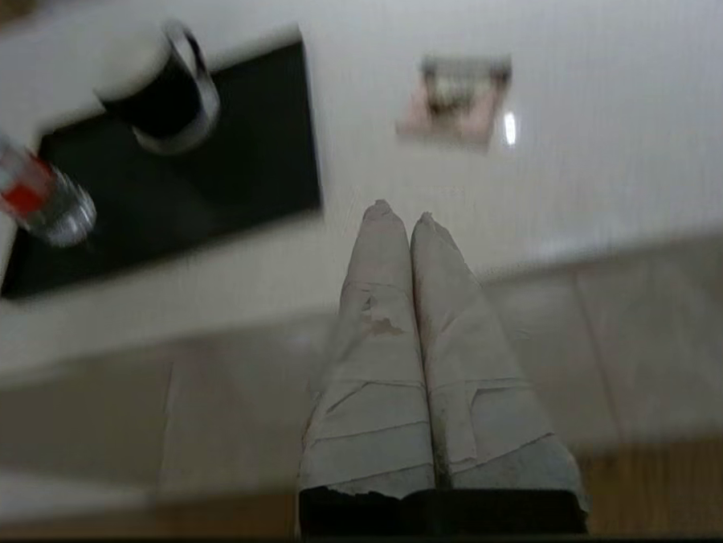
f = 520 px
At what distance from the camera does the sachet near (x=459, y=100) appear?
about 46.4cm
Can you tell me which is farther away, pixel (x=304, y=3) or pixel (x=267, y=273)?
pixel (x=304, y=3)
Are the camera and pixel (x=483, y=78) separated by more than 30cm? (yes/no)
yes
